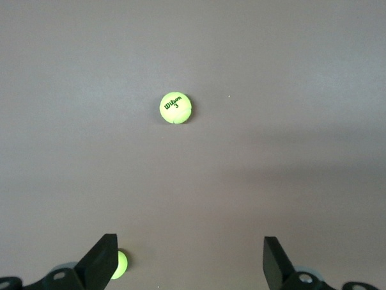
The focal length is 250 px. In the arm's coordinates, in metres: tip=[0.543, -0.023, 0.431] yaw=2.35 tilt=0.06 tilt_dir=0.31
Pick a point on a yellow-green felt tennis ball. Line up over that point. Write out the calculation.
Yellow-green felt tennis ball: at (175, 107)
Where the gripper would land: (207, 156)
Offset right in the picture ≈ -0.060 m
Offset up in the picture ≈ 0.113 m
Picture right, in the arm's axes = (cos(yaw), sin(yaw)) = (cos(2.35), sin(2.35)) = (-0.703, 0.711)
Picture up, in the arm's axes = (-sin(yaw), cos(yaw)) = (-0.711, -0.703)
Move = offset right · picture right + offset up · picture up = -0.060 · (-0.703, 0.711) + 0.113 · (-0.711, -0.703) = (-0.038, -0.122) m
New position = tip + move = (0.543, -0.023) + (-0.038, -0.122) = (0.505, -0.145) m
Length of the move = √((-0.038)² + (-0.122)²) = 0.128 m
Lined up already (within 0.02 m)? 0.128 ≥ 0.02, so no
